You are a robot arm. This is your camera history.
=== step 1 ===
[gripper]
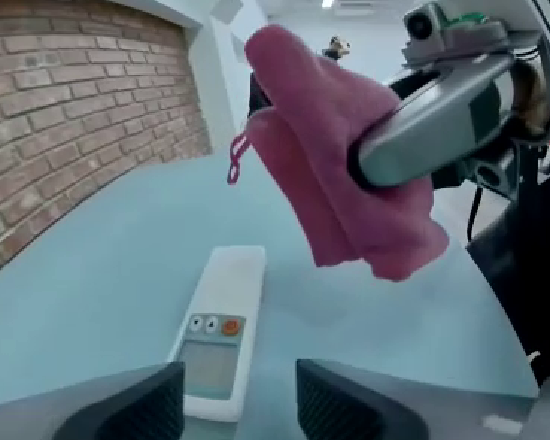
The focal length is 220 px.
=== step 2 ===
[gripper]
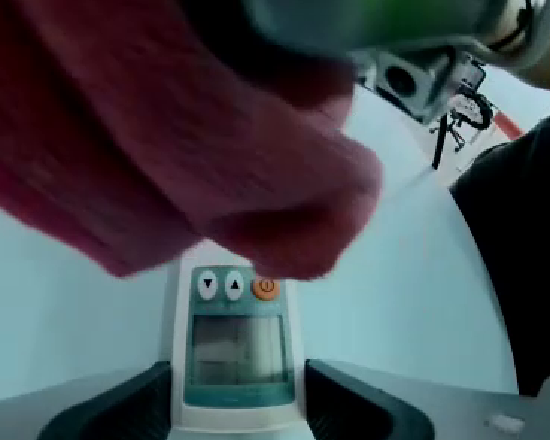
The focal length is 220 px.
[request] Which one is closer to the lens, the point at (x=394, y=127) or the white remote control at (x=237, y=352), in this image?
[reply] the white remote control at (x=237, y=352)
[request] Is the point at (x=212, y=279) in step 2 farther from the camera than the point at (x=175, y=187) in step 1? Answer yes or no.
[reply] no
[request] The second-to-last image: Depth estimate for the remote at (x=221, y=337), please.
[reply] 137 mm
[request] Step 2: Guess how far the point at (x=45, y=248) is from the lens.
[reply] 96 mm
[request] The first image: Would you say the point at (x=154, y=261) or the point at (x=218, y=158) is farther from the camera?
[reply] the point at (x=218, y=158)
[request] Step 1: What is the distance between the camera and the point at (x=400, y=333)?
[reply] 148 mm
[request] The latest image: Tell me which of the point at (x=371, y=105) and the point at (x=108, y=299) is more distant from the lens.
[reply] the point at (x=371, y=105)
